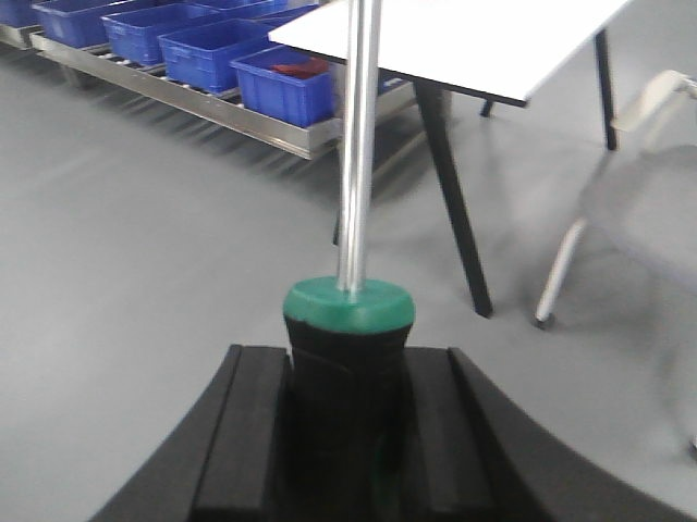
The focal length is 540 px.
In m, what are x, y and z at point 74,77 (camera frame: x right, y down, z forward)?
(-1.483, -0.905, 2.968)

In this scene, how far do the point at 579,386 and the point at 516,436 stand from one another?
1434 mm

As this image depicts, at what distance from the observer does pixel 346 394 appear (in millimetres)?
100

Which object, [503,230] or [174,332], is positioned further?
[503,230]

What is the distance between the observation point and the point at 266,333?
62.34 inches

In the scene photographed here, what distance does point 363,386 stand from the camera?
0.327 feet

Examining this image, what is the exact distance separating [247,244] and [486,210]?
33.64 inches

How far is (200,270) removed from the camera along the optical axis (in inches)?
71.70

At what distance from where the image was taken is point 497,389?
99 millimetres

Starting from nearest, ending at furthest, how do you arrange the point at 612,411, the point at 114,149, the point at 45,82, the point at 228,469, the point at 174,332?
the point at 228,469, the point at 612,411, the point at 174,332, the point at 114,149, the point at 45,82

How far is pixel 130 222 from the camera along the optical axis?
2.058 meters

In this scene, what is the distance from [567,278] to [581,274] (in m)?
0.049

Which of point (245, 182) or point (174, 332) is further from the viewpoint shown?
point (245, 182)

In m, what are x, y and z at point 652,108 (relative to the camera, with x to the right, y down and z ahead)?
(0.712, -0.315, 1.265)

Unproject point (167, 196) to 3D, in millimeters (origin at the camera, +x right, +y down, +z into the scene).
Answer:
(-719, -188, 2169)

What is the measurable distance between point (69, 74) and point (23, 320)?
1.783 m

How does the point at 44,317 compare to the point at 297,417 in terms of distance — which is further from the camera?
the point at 44,317

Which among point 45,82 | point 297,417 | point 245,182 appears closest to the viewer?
point 297,417

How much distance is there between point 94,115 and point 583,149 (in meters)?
2.334

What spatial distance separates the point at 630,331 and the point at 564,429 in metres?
0.378

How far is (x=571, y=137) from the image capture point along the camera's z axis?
2.235 meters

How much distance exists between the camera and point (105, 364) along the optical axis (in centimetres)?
155.0

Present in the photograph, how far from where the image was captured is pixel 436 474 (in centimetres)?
8.1
